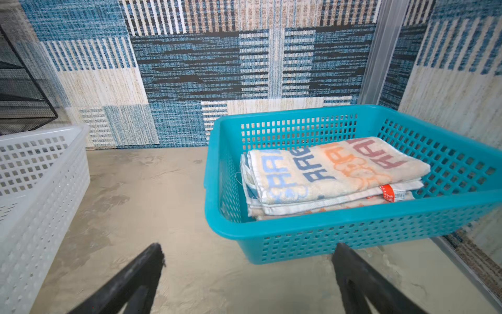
### Ignoring left-right and up-down, how far ahead of the fingers along the approach axis is the towel seen at x=335, y=169?
About 19 cm along the axis.

### How far to the left or right of where the gripper is pointing is the towel seen at x=335, y=169?
Maybe 15 cm to the right.

### Right or left: which way to slide the gripper toward the white basket seen at x=47, y=207?
Left, judging by the image.

### Along the approach axis, how far is the white basket seen at x=47, y=207 ahead of the jaws?
10 cm forward.

